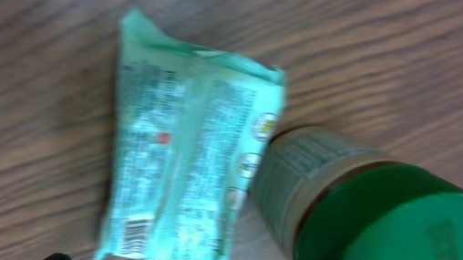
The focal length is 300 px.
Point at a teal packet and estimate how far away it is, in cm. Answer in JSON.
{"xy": [201, 96], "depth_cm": 12.3}
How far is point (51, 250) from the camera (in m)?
0.171
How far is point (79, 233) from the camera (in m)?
0.169
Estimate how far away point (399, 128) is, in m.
0.175
